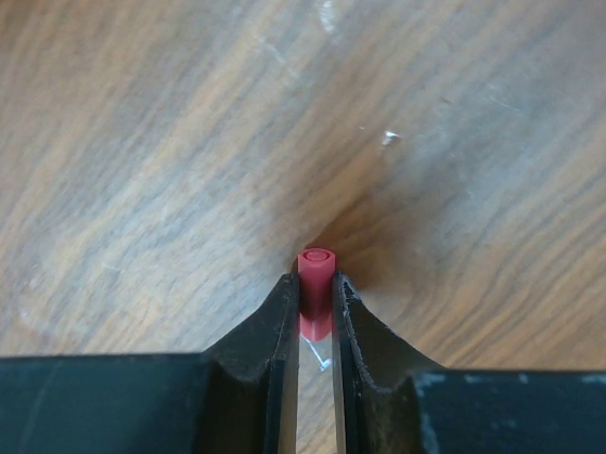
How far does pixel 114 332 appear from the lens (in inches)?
6.67

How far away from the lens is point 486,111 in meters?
0.125

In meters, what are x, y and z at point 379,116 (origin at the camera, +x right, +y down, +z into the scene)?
(0.023, -0.034, 0.129)

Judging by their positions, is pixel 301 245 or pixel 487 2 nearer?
pixel 487 2

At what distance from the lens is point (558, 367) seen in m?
0.154

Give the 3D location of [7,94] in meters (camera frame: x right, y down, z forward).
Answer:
(-0.095, -0.042, 0.139)

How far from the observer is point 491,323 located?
0.492 ft

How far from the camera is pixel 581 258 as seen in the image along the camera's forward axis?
13.8cm

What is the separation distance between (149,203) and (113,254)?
0.085 feet

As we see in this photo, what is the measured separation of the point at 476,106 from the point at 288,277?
7.7 centimetres

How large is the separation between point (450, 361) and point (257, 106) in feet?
0.377

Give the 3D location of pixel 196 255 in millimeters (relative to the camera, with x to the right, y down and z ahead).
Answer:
(-38, 10, 153)

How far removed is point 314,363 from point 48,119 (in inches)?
4.96

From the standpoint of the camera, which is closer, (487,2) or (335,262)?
(487,2)

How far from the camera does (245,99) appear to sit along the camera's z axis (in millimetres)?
131

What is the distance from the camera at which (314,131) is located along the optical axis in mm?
133

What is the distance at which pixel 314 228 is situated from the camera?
0.144 m

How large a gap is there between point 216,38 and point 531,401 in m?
0.124

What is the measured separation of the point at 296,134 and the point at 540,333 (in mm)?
112

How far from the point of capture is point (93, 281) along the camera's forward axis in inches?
6.37

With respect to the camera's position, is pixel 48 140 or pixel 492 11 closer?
pixel 492 11
